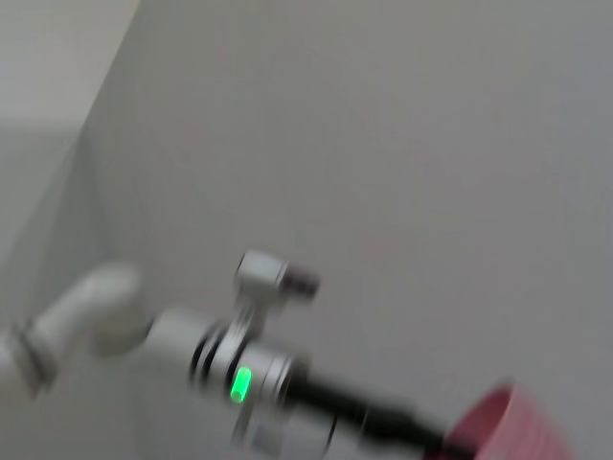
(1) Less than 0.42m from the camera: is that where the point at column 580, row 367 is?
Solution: Nope
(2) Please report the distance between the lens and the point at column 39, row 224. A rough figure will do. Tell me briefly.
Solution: Depth: 1.7m.
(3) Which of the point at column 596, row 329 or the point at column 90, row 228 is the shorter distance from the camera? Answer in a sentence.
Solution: The point at column 596, row 329 is closest.
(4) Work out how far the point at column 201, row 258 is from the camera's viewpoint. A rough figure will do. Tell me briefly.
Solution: Roughly 1.2m from the viewpoint.
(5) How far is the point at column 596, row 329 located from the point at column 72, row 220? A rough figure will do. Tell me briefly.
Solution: About 1.5m.
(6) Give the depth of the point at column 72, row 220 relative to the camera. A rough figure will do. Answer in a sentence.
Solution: The camera is 1.7m from the point at column 72, row 220.
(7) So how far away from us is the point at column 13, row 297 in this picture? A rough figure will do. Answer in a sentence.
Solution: It's 1.6m away.
